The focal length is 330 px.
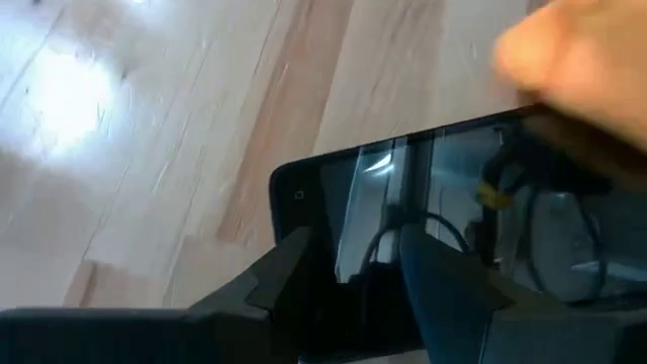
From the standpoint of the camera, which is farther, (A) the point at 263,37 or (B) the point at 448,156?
(A) the point at 263,37

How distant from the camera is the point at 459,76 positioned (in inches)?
5.36

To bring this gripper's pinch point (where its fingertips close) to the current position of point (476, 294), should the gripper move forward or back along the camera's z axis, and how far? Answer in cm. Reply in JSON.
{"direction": "back", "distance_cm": 4.7}

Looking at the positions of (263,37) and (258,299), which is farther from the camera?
(263,37)

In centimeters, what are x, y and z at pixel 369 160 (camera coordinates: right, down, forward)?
(1.7, -1.0, 12.7)

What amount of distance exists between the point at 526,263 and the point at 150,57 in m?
0.191

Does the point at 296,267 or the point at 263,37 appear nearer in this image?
the point at 296,267

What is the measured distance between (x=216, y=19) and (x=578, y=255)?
187 millimetres

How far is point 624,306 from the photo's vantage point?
9.9cm

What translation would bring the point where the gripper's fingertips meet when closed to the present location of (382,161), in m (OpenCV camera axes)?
(0.012, -0.028, 0.017)

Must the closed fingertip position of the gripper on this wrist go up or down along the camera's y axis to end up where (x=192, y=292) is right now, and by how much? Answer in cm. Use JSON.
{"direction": "down", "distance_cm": 2.2}

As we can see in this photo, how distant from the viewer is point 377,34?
0.491 feet

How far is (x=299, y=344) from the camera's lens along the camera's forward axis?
0.086 metres

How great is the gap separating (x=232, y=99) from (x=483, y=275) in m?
0.126

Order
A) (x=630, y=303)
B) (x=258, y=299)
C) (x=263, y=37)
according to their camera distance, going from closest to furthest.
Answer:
(x=258, y=299) < (x=630, y=303) < (x=263, y=37)

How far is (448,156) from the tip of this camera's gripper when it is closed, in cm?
4.8

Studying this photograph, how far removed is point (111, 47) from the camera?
173 mm

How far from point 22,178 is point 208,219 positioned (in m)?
0.100

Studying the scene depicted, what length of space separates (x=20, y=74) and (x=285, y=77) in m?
0.151

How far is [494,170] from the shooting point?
11.9cm

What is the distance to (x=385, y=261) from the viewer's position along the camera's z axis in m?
0.114

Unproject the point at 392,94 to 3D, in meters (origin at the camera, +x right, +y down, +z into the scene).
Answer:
(0.028, -0.038, 0.138)

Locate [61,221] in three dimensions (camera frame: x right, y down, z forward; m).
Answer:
(-0.117, 0.016, 0.143)

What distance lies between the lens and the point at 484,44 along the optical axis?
5.49 inches

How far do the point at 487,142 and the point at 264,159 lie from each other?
8.8 cm

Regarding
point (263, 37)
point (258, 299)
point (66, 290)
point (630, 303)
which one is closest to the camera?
point (258, 299)

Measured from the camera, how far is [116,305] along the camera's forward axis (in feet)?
0.414
